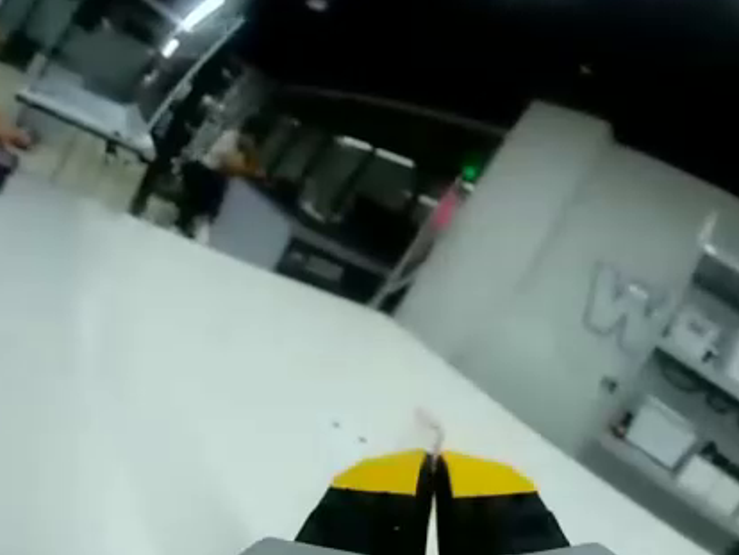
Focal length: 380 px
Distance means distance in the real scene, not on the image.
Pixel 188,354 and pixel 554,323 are eight feet apart.
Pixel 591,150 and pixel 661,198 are two feet apart.
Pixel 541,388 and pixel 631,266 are three feet apart.
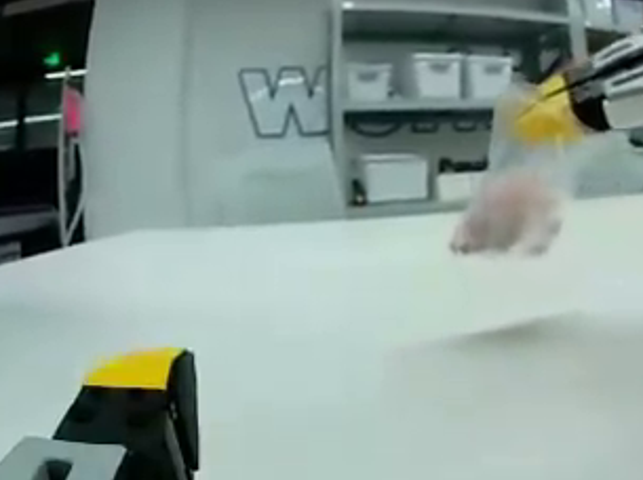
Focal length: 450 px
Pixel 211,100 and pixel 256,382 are nine feet apart.
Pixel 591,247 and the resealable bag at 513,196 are one foot apart.
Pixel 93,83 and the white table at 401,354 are nine feet apart.
